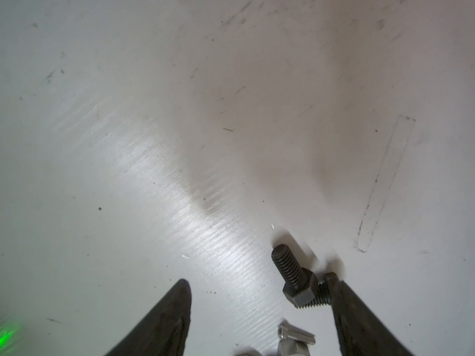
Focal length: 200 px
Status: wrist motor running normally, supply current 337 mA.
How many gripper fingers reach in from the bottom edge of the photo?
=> There are two gripper fingers.
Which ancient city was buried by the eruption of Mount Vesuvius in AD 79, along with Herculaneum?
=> Pompeii was buried along with Herculaneum.
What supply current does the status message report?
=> The reported supply current is 337 mA.
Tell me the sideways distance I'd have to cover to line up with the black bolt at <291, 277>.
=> Right 20 mm.
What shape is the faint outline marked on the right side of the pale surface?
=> The outline is a long, thin rectangle.
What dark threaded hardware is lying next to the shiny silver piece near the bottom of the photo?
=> Black bolt hardware is lying next to the silver piece.
